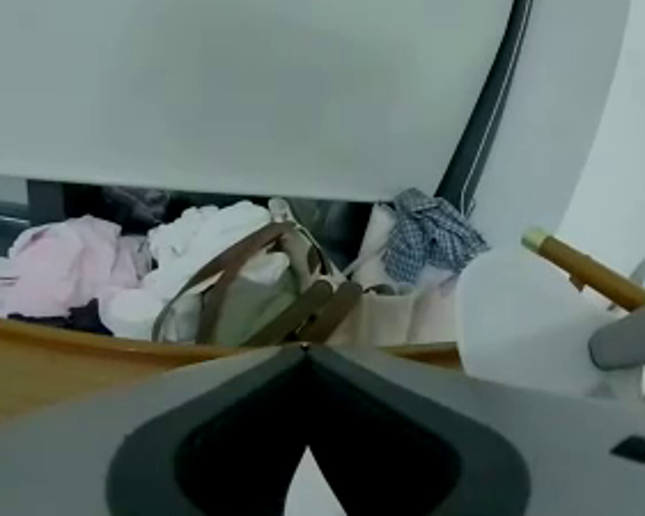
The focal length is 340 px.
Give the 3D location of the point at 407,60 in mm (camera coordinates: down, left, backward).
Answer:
(-380, -174, -596)

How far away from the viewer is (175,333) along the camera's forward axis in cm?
51.5

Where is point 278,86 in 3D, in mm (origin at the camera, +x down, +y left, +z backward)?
(-299, 75, -548)

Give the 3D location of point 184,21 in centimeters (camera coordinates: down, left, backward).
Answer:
(-36.2, 21.5, -43.0)

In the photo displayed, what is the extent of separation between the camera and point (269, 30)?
483 millimetres

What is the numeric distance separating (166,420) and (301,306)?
0.43m

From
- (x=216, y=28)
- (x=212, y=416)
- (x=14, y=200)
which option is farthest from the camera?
(x=14, y=200)

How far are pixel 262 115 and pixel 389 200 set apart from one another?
367 mm

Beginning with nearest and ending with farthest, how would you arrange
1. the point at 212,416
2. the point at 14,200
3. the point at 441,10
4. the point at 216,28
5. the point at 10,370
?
the point at 212,416 → the point at 10,370 → the point at 216,28 → the point at 441,10 → the point at 14,200

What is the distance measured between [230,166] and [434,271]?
43.9 centimetres

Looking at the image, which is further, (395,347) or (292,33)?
(292,33)

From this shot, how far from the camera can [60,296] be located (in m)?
0.51

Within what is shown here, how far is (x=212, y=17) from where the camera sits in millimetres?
440

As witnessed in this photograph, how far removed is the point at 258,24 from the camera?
471mm

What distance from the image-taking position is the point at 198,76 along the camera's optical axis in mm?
492

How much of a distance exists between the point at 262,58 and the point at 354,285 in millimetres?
400

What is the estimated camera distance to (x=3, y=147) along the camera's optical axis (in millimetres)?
434

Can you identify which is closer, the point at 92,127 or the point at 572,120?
the point at 92,127

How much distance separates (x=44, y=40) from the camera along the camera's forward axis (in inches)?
14.43

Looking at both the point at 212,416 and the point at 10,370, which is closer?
the point at 212,416

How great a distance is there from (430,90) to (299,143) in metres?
0.30

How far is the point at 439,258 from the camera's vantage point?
0.65 meters

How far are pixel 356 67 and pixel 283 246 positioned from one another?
35.8 centimetres
